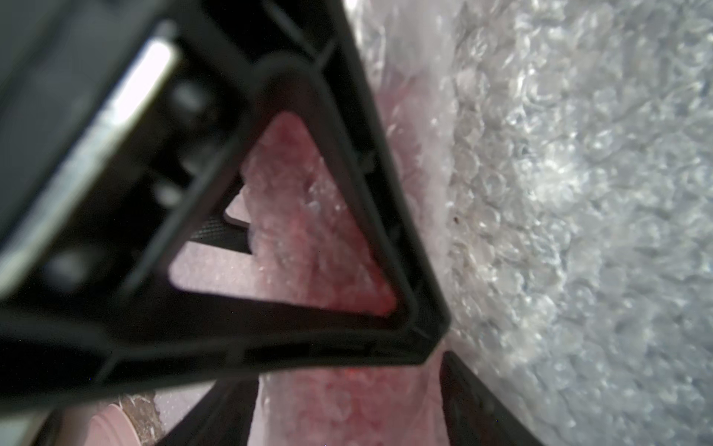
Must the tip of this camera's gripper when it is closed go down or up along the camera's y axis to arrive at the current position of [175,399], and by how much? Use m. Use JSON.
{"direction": "down", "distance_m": 0.104}

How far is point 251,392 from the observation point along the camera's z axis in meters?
0.085

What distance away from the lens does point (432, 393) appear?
0.110 metres

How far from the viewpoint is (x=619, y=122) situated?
2.89 inches

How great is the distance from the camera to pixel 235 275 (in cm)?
16.4

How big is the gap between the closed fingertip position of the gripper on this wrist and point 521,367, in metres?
0.066

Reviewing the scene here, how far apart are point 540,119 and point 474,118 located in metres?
0.020

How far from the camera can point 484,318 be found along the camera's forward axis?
99 millimetres

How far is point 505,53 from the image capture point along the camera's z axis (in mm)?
83

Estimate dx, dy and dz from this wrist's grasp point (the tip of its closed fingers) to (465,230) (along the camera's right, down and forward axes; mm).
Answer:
(46, -48, 2)

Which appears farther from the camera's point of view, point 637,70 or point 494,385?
point 494,385

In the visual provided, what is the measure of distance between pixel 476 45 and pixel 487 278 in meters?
0.079

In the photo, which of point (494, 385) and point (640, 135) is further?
point (494, 385)

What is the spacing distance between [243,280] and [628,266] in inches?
6.99

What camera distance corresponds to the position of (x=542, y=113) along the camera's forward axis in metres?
0.081

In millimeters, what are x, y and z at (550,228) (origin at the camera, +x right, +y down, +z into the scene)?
(69, 2, 85)

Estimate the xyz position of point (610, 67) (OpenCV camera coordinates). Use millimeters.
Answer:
(77, -42, 73)

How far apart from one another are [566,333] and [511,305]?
0.72 inches

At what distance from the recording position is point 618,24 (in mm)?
71

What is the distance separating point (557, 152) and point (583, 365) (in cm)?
7.0

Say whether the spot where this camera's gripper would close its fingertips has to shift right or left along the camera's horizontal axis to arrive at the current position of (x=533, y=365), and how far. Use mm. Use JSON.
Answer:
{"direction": "right", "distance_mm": 70}

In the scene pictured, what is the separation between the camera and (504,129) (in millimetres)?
86

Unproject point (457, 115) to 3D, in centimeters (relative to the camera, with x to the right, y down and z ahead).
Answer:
(4.0, -3.7, 9.2)

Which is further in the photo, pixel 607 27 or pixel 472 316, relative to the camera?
pixel 472 316

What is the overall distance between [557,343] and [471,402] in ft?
0.138
